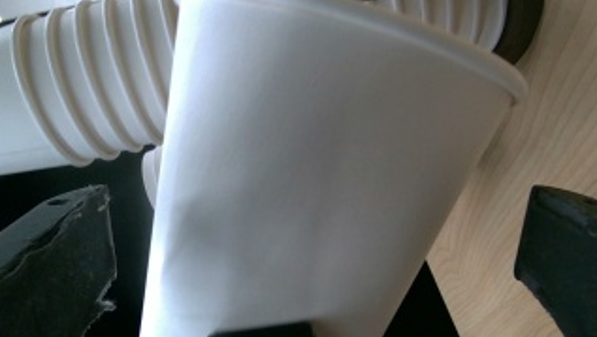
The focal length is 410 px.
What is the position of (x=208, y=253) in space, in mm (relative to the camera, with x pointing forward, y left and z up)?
(91, 20, -19)

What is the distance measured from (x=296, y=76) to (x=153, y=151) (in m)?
0.25

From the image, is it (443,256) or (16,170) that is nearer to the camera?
(16,170)

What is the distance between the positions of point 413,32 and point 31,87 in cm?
19.1

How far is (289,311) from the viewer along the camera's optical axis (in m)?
0.09

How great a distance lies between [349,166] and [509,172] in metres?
0.24

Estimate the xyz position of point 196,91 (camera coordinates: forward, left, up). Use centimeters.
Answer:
(8.6, 2.2, 1.6)

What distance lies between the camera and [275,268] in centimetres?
8.9

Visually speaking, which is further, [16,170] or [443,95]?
[16,170]

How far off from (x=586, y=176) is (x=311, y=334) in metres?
0.19

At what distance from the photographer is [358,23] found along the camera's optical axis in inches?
2.84

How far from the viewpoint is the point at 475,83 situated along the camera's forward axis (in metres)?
0.08

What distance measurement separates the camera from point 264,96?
79mm

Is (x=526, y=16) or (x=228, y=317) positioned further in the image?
(x=526, y=16)

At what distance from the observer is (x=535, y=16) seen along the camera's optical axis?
0.21m

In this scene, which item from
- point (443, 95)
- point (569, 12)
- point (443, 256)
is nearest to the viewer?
point (443, 95)

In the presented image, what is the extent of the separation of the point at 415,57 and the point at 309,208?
1.39 inches

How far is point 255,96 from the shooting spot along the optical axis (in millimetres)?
80

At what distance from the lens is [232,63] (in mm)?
80

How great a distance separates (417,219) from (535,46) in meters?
0.18

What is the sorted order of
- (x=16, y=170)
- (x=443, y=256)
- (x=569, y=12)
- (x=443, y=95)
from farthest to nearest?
(x=443, y=256) → (x=16, y=170) → (x=569, y=12) → (x=443, y=95)

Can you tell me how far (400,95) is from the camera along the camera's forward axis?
0.08 meters

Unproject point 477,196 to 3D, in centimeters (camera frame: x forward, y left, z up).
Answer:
(33.9, -14.5, -2.3)
